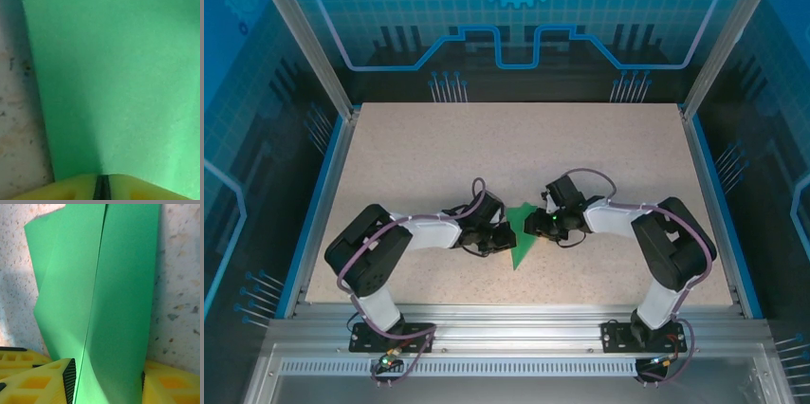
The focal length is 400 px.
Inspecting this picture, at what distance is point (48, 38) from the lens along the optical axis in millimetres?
74

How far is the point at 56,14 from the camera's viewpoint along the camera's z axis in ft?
0.24

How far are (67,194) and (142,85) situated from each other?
0.03 m

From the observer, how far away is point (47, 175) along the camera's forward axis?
88 mm

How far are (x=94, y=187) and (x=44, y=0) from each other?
0.04 m

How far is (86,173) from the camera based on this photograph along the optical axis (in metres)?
0.09

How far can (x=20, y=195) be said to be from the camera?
0.09 m

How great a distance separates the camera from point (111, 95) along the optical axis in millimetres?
87

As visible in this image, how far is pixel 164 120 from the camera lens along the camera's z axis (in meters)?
0.10

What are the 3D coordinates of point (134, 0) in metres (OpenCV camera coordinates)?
(0.007, -0.021, 0.081)

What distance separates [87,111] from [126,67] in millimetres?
13

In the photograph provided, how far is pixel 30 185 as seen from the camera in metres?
0.09

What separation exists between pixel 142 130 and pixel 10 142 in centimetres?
3.2

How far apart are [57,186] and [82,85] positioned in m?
0.02

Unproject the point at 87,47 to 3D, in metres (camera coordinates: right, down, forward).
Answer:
(-0.003, -0.010, 0.079)

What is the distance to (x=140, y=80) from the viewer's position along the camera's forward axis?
0.296 ft

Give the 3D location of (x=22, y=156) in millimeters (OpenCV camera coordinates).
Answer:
(-16, 11, 82)
